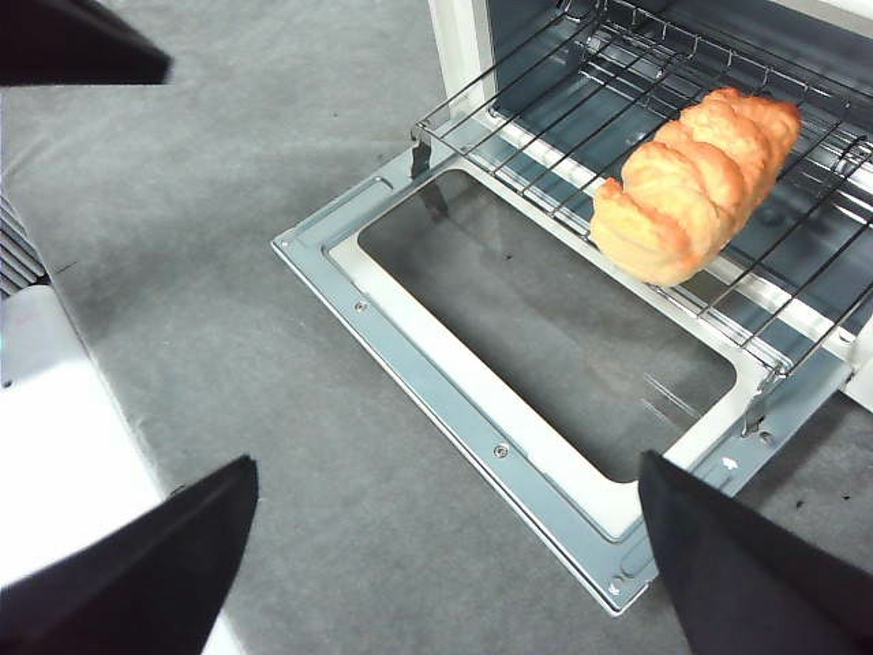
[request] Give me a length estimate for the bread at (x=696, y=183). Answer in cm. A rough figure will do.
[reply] Approx. 10 cm
